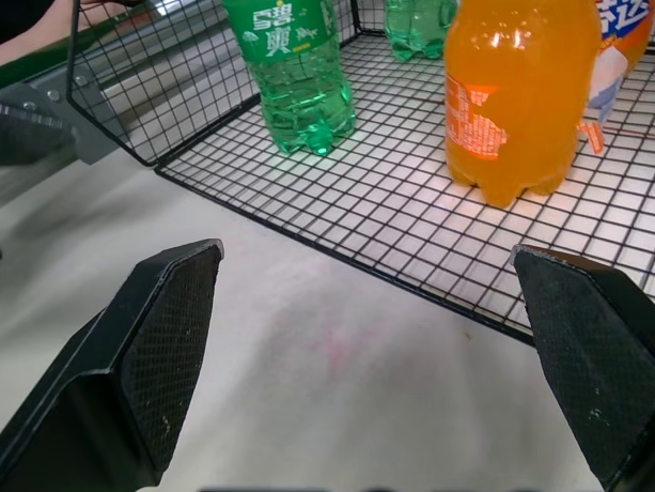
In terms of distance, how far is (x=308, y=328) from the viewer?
18.0 cm

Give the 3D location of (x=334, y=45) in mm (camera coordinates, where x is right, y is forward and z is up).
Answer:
(5, 269, 129)

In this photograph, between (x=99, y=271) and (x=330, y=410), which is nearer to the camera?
(x=330, y=410)

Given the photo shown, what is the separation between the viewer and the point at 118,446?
63 millimetres

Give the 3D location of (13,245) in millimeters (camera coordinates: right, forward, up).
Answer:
(-218, 289, 0)

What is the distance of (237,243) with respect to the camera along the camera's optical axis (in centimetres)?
23.3

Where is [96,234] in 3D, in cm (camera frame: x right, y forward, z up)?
(-15.1, 27.3, 0.7)

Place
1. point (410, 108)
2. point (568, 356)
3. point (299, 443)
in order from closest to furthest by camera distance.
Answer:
point (568, 356), point (299, 443), point (410, 108)

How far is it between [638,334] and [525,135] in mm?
149

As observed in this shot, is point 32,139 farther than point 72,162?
No

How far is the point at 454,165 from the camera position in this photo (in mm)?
223

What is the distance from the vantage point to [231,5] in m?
0.23

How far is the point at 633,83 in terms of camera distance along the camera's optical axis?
0.851 feet

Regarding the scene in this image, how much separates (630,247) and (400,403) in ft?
0.39

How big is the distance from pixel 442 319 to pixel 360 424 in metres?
0.05

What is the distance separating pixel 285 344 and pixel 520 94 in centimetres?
14.5

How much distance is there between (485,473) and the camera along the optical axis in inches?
4.92

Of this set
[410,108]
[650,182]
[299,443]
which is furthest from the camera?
[410,108]

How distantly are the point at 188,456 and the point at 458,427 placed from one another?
95 mm

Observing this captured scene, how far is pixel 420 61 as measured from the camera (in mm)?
353

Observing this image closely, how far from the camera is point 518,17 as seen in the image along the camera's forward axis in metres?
0.16

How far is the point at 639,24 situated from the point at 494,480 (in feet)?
0.89

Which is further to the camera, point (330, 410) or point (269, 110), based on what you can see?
point (269, 110)
